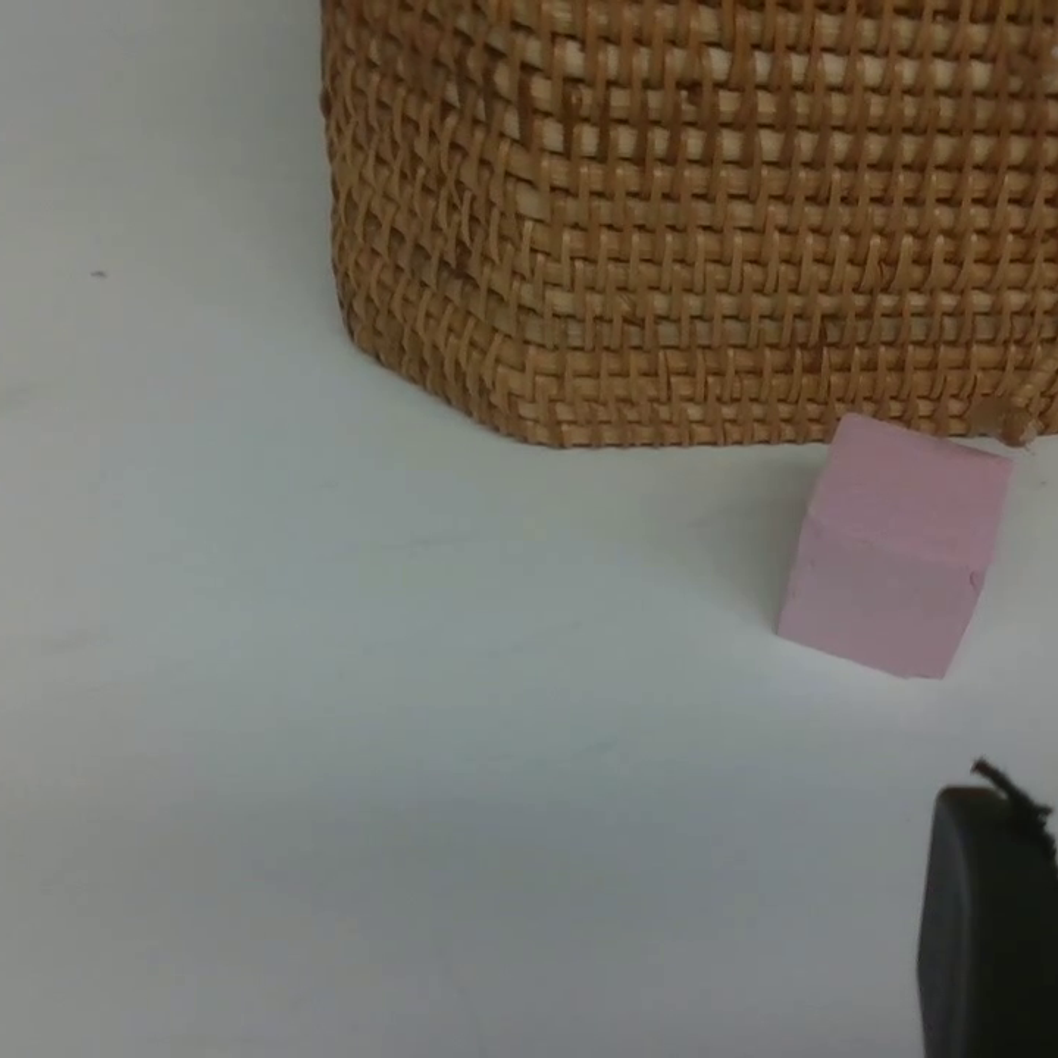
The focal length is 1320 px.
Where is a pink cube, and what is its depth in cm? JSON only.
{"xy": [894, 556], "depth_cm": 24.5}
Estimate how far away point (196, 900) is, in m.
0.218
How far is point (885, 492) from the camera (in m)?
0.251
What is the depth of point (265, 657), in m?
0.254
